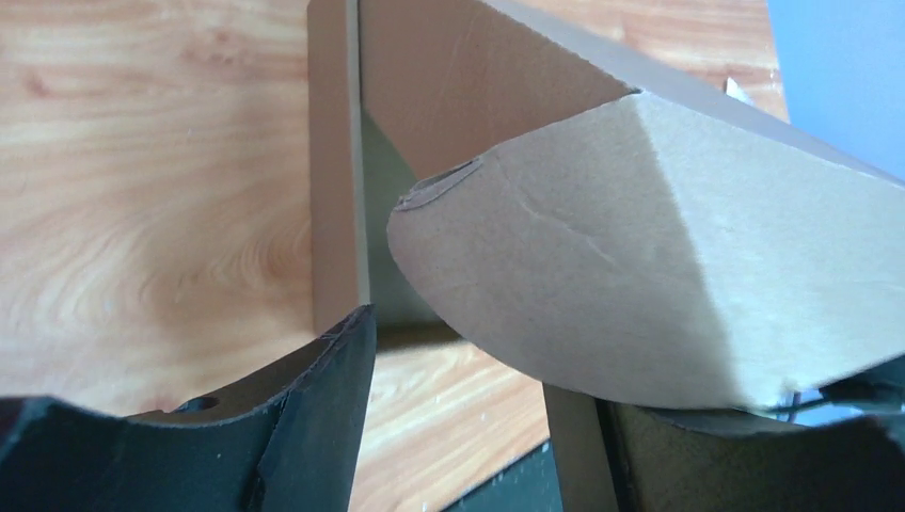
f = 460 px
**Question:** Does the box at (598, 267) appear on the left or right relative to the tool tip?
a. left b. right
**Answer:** b.

